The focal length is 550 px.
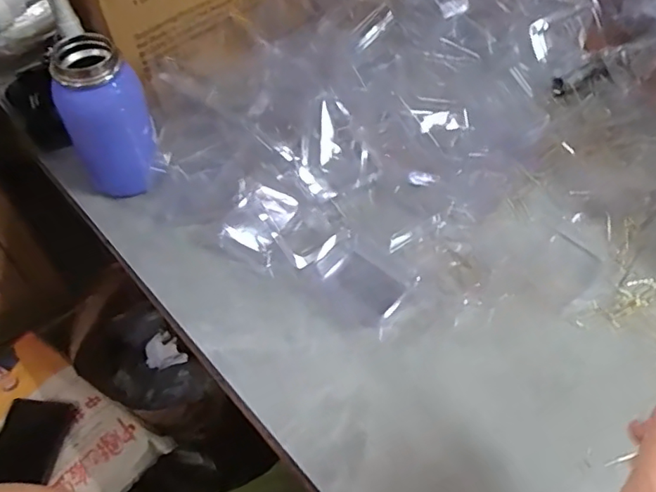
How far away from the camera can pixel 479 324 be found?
471mm

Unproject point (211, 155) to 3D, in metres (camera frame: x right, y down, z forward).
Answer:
(-0.121, -0.094, 0.569)

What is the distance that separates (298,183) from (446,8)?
0.996 ft

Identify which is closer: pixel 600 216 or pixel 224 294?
pixel 224 294

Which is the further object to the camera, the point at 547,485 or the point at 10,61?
the point at 10,61

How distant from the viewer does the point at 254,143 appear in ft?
1.83

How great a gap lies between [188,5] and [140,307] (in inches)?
17.29

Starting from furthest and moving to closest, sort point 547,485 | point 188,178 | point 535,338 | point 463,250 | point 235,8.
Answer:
point 235,8
point 188,178
point 463,250
point 535,338
point 547,485

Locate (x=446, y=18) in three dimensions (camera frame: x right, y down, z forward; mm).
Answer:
(143, -273, 661)

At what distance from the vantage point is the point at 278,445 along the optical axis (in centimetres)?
41.8

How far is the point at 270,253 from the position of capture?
52.1cm

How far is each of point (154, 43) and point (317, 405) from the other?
0.41 m

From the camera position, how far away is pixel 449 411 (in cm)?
42.9

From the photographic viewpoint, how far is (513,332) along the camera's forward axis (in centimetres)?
46.7

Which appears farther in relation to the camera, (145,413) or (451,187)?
(145,413)

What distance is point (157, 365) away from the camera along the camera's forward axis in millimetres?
785

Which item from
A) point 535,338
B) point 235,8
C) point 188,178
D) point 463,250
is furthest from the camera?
point 235,8

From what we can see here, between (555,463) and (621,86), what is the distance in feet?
1.51

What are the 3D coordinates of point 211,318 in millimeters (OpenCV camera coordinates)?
(-100, 63, 476)

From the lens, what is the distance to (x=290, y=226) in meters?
0.53

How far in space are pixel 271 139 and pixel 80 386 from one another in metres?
0.43

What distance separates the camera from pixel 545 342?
1.518 ft

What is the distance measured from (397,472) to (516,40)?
53.9 cm
